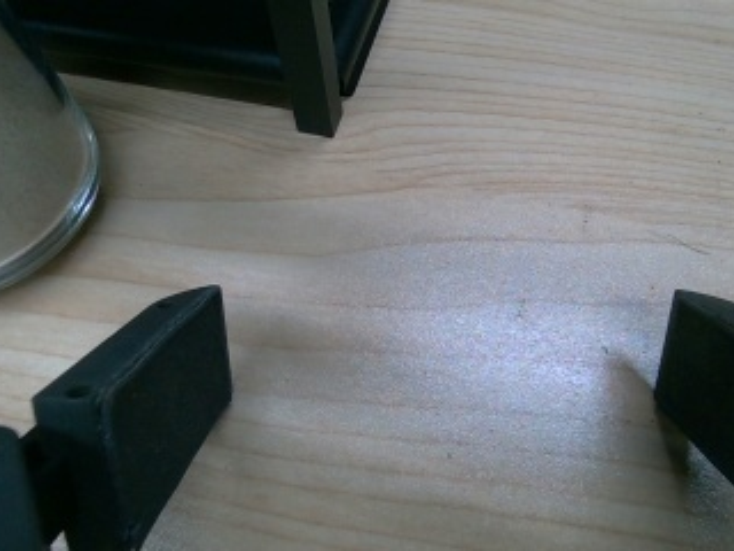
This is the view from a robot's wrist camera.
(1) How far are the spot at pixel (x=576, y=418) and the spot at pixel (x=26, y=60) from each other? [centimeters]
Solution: about 16.2 cm
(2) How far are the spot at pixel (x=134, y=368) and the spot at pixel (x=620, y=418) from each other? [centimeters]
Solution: about 11.0 cm
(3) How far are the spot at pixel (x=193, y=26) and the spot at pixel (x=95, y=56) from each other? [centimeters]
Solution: about 3.5 cm
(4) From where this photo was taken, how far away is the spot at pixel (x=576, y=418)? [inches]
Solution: about 4.8 in
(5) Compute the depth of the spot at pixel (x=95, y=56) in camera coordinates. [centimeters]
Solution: about 16.7 cm
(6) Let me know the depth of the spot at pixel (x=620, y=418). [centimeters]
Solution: about 12.0 cm
